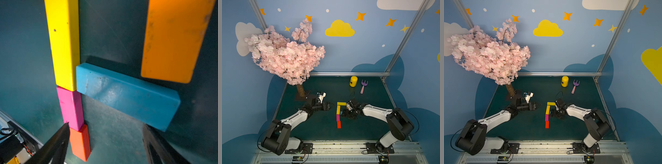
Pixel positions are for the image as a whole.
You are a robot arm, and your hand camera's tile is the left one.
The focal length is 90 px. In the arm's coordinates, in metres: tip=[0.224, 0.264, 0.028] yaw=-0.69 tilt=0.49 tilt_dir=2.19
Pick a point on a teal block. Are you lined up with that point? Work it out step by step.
Teal block: at (127, 96)
Going straight down, the gripper lands at: (112, 117)
Gap right in the image ≈ 0.019 m
Gap up in the image ≈ 0.040 m
Image right, in the arm's axes = (cos(yaw), sin(yaw)) = (cos(-0.69), sin(-0.69)) = (0.771, -0.637)
Image up, in the arm's axes = (-sin(yaw), cos(yaw)) = (0.637, 0.771)
Move = gap right · image right + gap up · image up = 0.019 · (0.771, -0.637) + 0.040 · (0.637, 0.771) = (0.040, 0.019) m
New position = tip + move = (0.224, 0.264) + (0.040, 0.019) = (0.264, 0.283) m
Length of the move = √(0.040² + 0.019²) = 0.044 m
Lined up (within 0.02 m)? 0.044 ≥ 0.02, so no
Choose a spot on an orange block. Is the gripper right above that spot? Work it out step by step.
Orange block: at (174, 39)
Going straight down, the gripper lands at: (112, 117)
Gap right in the image ≈ 0.043 m
Gap up in the image ≈ 0.082 m
Image right, in the arm's axes = (cos(yaw), sin(yaw)) = (cos(-0.69), sin(-0.69)) = (0.771, -0.637)
Image up, in the arm's axes = (-sin(yaw), cos(yaw)) = (0.637, 0.771)
Move = gap right · image right + gap up · image up = 0.043 · (0.771, -0.637) + 0.082 · (0.637, 0.771) = (0.085, 0.036) m
New position = tip + move = (0.224, 0.264) + (0.085, 0.036) = (0.309, 0.300) m
Length of the move = √(0.085² + 0.036²) = 0.092 m
Lined up (within 0.02 m)? 0.092 ≥ 0.02, so no
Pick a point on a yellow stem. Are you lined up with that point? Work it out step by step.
Yellow stem: at (63, 42)
Going straight down, the gripper lands at: (112, 117)
Gap right in the image ≈ -0.049 m
Gap up in the image ≈ 0.080 m
Image right, in the arm's axes = (cos(yaw), sin(yaw)) = (cos(-0.69), sin(-0.69)) = (0.771, -0.637)
Image up, in the arm's axes = (-sin(yaw), cos(yaw)) = (0.637, 0.771)
Move = gap right · image right + gap up · image up = -0.049 · (0.771, -0.637) + 0.080 · (0.637, 0.771) = (0.013, 0.093) m
New position = tip + move = (0.224, 0.264) + (0.013, 0.093) = (0.237, 0.357) m
Length of the move = √(0.013² + 0.093²) = 0.094 m
Lined up (within 0.02 m)? 0.094 ≥ 0.02, so no
